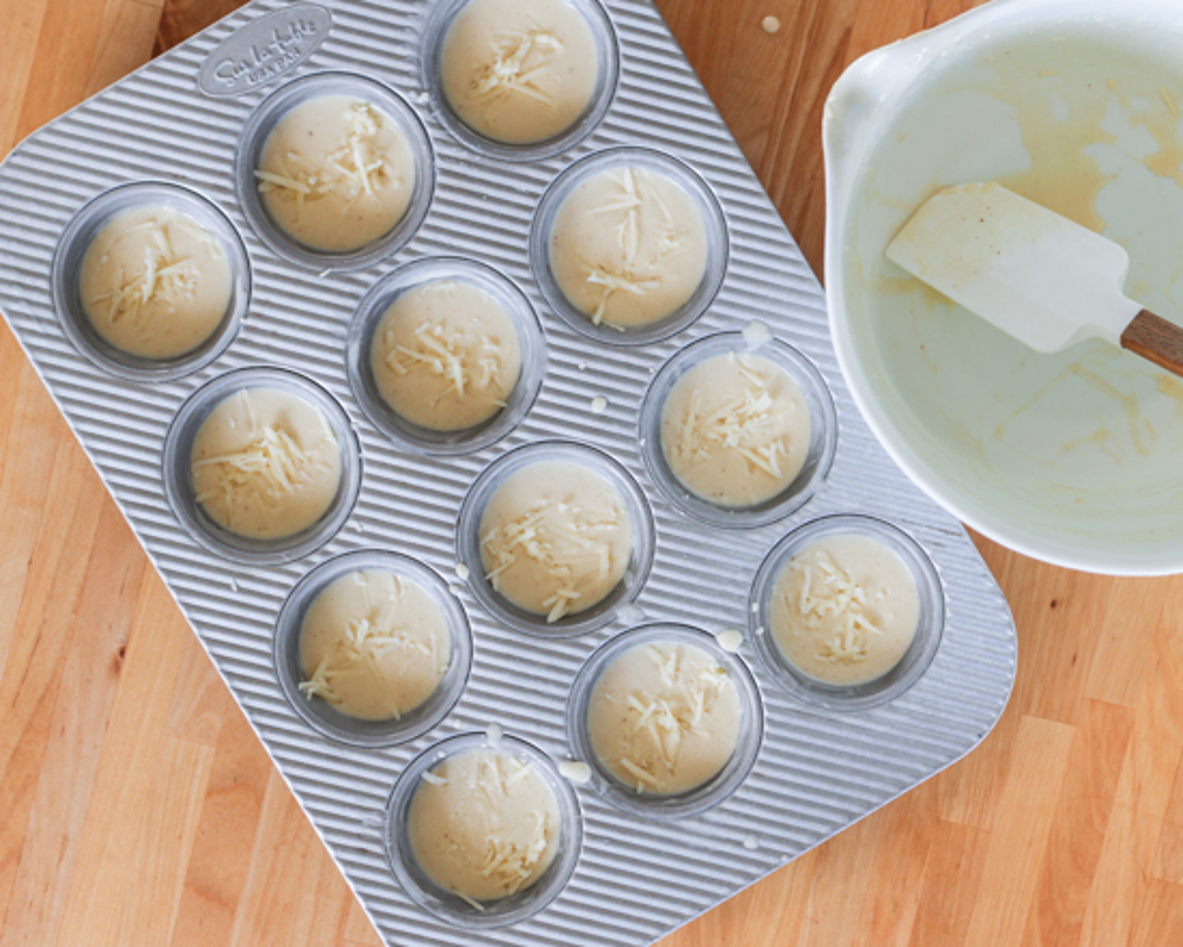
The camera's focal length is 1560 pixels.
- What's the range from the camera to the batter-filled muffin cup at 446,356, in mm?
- 552 mm
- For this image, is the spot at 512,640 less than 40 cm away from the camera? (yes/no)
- no
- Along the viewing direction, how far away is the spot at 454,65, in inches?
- 21.7 in
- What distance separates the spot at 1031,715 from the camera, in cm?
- 57.3 cm
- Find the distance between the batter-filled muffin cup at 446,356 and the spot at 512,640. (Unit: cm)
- 10.3 cm
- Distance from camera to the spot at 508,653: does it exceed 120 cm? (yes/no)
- no
